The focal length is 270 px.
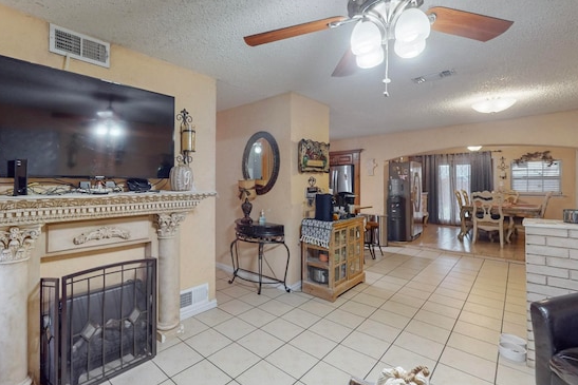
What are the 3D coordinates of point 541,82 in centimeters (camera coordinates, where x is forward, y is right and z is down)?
(289, 270, -118)

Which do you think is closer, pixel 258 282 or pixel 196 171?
pixel 196 171

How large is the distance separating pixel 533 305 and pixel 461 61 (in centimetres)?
201

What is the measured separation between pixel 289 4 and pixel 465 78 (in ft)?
7.17

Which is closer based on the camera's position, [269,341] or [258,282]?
[269,341]

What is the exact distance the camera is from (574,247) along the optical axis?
187 centimetres

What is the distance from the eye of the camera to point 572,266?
1876 millimetres

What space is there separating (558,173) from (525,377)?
283 inches

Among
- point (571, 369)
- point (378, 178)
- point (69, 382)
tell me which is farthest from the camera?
point (378, 178)

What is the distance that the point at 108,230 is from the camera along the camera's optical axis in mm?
1999

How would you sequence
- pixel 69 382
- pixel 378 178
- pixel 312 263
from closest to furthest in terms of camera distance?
pixel 69 382 → pixel 312 263 → pixel 378 178

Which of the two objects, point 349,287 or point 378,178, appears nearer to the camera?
point 349,287

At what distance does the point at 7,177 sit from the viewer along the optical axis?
156cm

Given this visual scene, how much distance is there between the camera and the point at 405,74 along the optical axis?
105 inches

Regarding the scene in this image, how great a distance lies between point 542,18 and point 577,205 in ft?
12.6

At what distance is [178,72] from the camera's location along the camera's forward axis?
249cm

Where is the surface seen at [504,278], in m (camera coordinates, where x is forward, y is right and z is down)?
(3.86, 2.99, 1.20)

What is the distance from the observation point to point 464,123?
4701 mm

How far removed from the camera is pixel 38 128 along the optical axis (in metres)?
1.66

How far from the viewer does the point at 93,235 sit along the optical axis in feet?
6.29

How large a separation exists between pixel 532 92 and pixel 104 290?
4698 millimetres

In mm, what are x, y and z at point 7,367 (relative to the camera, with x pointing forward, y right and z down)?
(1567, -1621, 1007)

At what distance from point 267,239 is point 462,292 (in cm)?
247
